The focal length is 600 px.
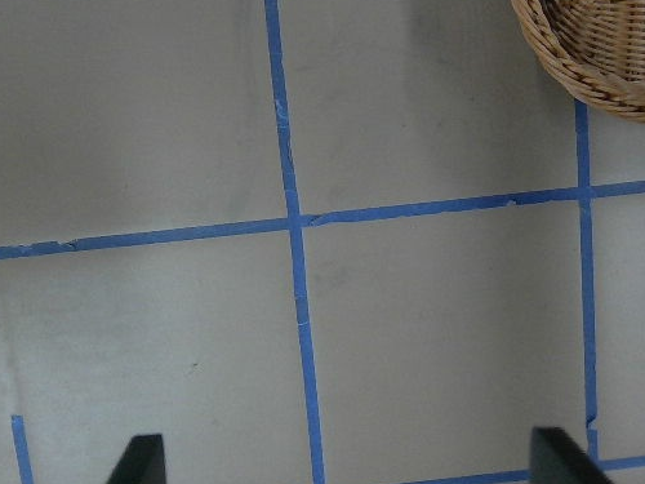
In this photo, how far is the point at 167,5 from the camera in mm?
449

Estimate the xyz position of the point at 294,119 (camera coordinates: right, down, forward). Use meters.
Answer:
(-0.022, -0.096, 0.468)

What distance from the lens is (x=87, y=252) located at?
1.554ft

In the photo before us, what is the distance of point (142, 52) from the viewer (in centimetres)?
45.3

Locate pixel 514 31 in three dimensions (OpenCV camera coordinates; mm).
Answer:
(149, -164, 468)

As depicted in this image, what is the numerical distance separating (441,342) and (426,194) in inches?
4.89

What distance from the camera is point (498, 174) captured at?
0.485 meters

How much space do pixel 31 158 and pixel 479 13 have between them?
14.40 inches

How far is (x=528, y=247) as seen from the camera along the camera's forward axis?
1.627ft

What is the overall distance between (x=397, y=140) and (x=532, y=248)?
0.465 feet

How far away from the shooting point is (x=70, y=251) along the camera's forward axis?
47.3 cm

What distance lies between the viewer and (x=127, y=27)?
0.450 m

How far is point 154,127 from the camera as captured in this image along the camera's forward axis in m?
0.462

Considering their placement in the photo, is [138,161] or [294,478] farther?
[294,478]

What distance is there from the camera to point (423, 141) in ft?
1.566

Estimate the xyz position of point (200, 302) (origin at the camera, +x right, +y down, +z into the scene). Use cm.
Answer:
(-9.9, 4.9, 48.6)

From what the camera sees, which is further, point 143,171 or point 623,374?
point 623,374

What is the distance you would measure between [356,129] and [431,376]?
213 millimetres

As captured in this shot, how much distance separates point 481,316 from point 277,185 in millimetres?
200

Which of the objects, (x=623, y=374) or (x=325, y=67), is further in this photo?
(x=623, y=374)

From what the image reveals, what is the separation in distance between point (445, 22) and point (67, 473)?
1.573 ft
